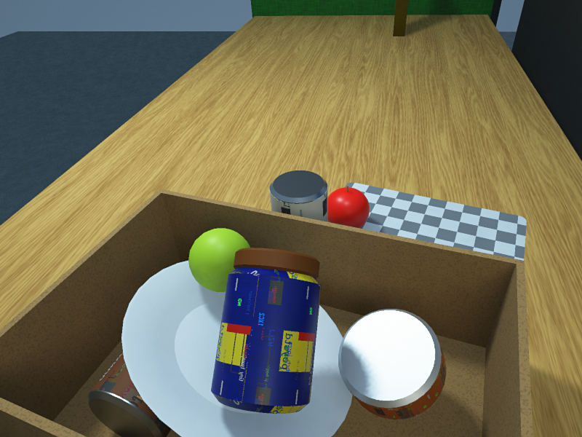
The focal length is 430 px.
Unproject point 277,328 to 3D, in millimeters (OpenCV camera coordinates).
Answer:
(-9, 76, 294)

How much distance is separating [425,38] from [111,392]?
4.514 ft

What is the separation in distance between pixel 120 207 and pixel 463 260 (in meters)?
0.524

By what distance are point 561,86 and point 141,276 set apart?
1.183 meters

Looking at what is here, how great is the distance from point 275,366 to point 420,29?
1452mm

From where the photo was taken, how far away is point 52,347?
0.378 m

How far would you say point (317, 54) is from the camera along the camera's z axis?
4.188ft

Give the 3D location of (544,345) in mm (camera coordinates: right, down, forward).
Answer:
(261, 131, 438)

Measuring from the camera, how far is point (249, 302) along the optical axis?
300mm

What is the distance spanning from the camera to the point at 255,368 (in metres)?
0.287

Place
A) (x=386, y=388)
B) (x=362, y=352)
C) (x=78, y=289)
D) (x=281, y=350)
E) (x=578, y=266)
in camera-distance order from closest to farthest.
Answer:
(x=281, y=350), (x=386, y=388), (x=362, y=352), (x=78, y=289), (x=578, y=266)

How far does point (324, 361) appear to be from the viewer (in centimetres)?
39.7

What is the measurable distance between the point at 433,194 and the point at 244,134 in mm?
401

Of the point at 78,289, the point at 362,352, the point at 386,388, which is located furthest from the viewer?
the point at 78,289

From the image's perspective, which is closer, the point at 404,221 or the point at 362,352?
the point at 362,352

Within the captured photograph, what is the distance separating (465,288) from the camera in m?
0.401

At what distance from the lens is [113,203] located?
0.689m

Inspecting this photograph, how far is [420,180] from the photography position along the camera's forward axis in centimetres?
69.8

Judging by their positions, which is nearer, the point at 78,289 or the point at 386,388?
the point at 386,388

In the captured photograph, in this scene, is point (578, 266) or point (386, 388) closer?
point (386, 388)

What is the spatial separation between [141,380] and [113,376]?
6.1cm

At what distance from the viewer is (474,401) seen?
1.280 ft

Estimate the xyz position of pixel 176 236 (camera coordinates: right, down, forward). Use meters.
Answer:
(-0.140, 0.022, 0.520)
